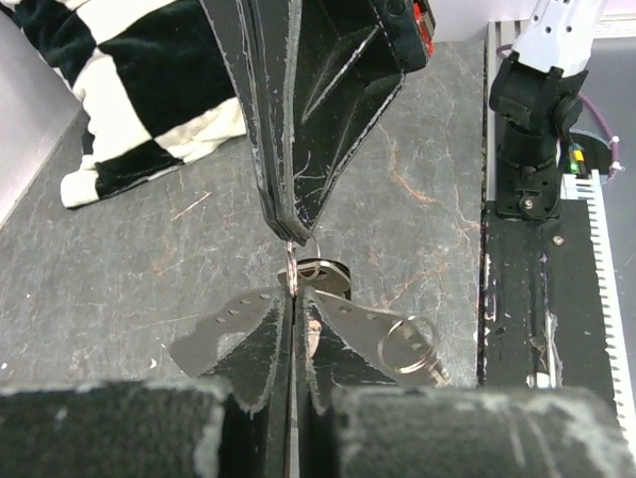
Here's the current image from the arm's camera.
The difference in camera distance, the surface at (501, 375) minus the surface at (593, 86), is -199 mm.
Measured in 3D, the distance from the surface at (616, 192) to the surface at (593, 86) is 192 mm.
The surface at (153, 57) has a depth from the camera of 609 mm.
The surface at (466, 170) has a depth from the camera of 608 mm.
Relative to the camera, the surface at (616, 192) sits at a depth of 550 mm.
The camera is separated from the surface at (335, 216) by 599 mm.
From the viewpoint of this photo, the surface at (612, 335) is 458 mm away.
